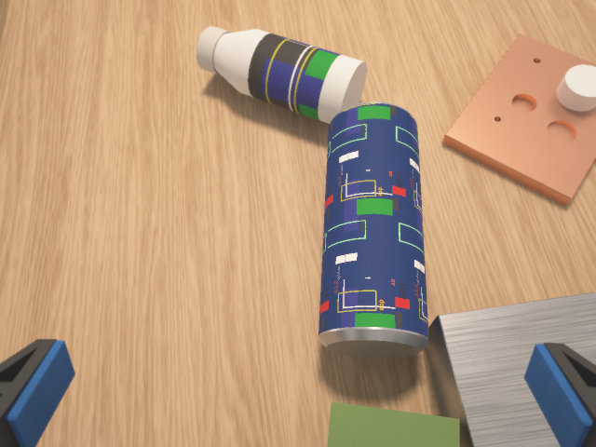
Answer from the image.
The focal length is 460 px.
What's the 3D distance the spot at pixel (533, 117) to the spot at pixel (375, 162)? About 12.9 centimeters
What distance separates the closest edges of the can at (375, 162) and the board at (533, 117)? About 2.6 centimeters
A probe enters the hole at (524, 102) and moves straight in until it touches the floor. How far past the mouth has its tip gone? About 0.5 centimeters
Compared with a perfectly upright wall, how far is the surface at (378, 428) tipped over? About 90°
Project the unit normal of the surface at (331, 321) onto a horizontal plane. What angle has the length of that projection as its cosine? About 39°
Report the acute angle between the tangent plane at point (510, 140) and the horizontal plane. About 0°
